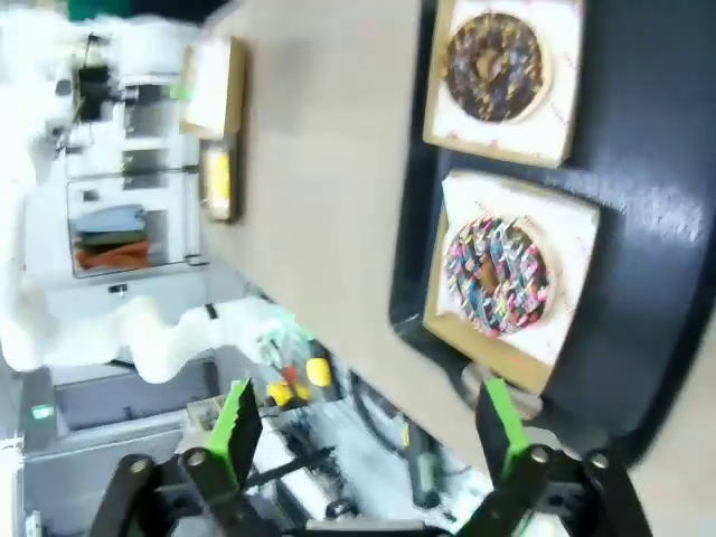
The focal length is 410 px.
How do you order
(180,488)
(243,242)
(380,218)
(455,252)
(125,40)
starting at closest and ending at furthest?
(180,488) < (455,252) < (380,218) < (243,242) < (125,40)

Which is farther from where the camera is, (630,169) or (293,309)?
(293,309)

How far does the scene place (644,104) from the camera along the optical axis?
0.682 feet

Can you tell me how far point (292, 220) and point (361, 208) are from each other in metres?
0.182

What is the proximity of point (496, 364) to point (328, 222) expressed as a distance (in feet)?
1.019

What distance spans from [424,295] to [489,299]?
113 millimetres

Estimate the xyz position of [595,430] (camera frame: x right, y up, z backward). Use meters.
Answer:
(0.181, -0.119, -0.265)

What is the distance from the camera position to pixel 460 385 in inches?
13.68

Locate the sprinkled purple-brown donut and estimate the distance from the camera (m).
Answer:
[495, 276], 0.290 m

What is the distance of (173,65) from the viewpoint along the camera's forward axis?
3239 millimetres

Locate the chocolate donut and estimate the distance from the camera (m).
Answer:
(492, 66), 0.264 m

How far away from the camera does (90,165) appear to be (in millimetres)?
3106

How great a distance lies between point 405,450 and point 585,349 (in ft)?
1.460

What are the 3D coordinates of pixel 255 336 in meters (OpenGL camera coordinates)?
(-0.273, -0.148, -1.000)

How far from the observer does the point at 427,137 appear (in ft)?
1.079

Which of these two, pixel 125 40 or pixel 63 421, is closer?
pixel 125 40

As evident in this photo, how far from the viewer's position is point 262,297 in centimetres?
104.4

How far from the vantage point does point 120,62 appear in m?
2.919

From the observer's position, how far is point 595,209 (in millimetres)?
253
